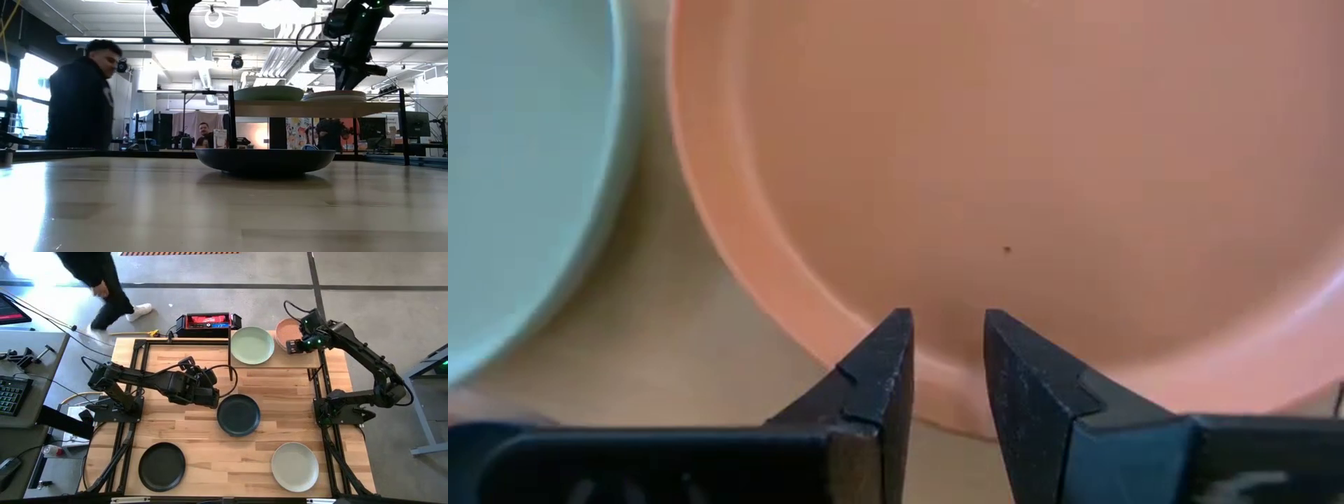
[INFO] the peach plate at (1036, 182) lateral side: right
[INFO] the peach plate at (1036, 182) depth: 5.1 inches
